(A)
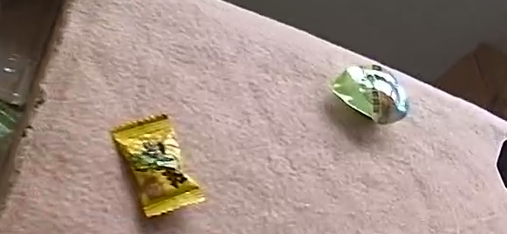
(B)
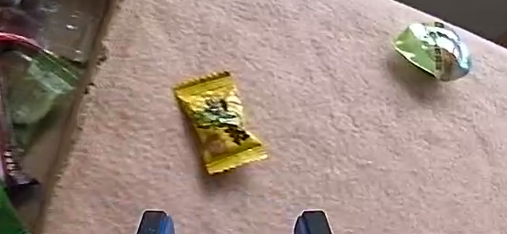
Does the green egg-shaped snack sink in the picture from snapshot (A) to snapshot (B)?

No.

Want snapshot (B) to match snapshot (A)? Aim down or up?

Up.

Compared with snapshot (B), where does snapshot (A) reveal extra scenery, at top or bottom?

Top.

